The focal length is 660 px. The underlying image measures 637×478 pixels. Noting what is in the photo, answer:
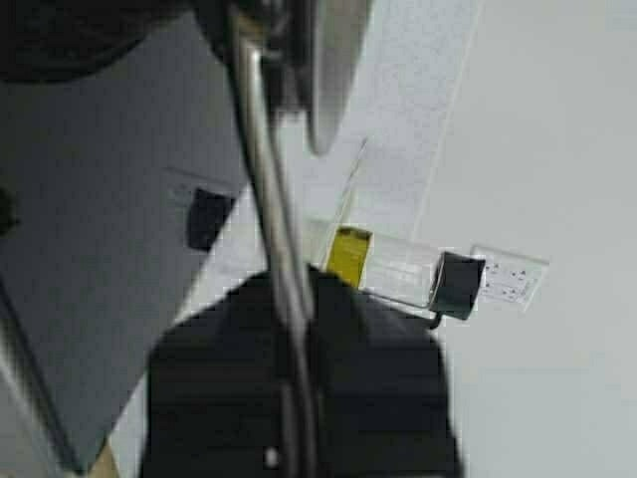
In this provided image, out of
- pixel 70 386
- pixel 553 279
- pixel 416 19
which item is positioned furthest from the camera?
pixel 553 279

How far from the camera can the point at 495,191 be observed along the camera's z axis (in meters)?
0.918

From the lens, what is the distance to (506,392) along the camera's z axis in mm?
1247

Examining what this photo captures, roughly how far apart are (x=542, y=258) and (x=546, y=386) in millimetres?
331

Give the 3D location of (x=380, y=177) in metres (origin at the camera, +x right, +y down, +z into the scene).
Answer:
(0.087, -0.112, 0.920)

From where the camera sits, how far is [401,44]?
0.728 m

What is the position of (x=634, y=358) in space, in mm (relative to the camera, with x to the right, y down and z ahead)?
(532, 168, 1108)

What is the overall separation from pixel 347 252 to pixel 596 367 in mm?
583

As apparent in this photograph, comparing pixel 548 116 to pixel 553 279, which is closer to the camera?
pixel 548 116

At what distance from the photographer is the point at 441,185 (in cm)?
92.5

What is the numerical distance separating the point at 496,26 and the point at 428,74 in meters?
0.089

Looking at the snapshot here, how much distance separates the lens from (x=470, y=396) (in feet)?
4.206

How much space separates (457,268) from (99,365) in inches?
26.20

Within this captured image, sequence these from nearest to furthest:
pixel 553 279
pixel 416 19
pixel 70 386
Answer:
1. pixel 70 386
2. pixel 416 19
3. pixel 553 279

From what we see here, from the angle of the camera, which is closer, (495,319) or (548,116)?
(548,116)

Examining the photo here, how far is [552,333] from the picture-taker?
3.640ft

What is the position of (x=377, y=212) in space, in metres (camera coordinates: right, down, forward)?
(0.087, -0.066, 0.965)

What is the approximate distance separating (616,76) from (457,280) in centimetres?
29.2

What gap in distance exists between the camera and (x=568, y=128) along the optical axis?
748mm

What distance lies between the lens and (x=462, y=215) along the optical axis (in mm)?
967

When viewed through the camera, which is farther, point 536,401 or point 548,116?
point 536,401

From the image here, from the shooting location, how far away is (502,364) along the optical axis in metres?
1.195

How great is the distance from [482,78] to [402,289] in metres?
0.274
